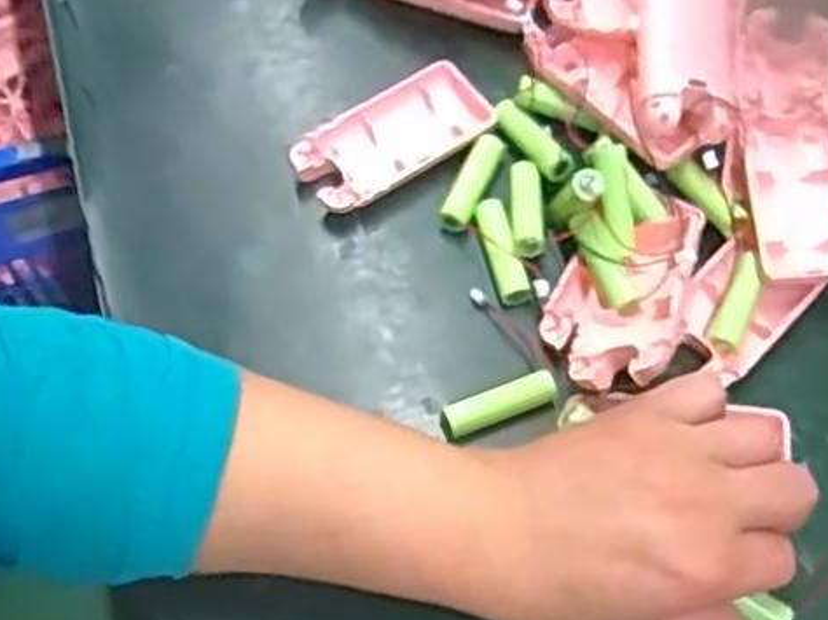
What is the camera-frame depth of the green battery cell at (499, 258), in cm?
46.8
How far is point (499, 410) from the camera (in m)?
0.434
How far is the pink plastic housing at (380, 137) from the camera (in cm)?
49.0
